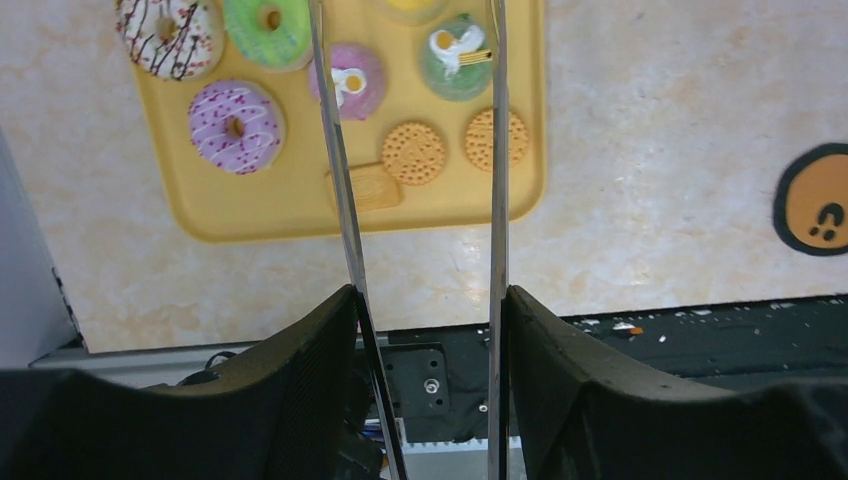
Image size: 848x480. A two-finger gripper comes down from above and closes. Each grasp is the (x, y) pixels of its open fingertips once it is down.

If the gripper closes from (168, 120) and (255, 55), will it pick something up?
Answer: No

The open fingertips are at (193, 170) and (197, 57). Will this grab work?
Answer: No

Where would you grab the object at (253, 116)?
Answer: [[235, 73], [243, 178]]

